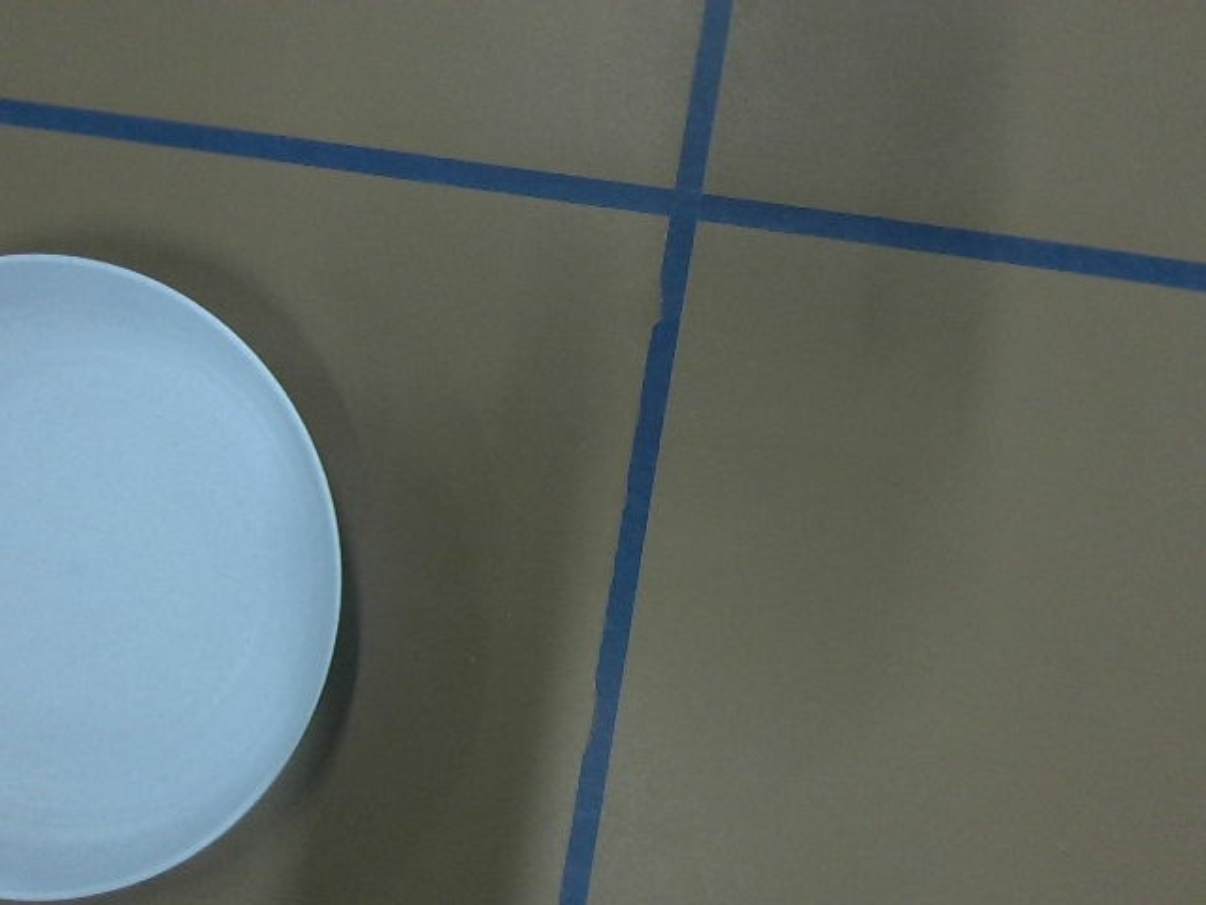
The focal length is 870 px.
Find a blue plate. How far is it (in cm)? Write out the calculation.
Position in the image: (132, 568)
Edges: (170, 289), (170, 868)
Apparent span = 868 − 289 = 579 px
Real span ≈ 20.6 cm
Distance from the camera = focal length × real span ÷ apparent span = 870 × 20.6 ÷ 579 = 31.0 cm
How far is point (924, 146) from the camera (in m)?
0.316
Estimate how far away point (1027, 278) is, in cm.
31.4
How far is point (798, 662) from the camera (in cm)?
31.8
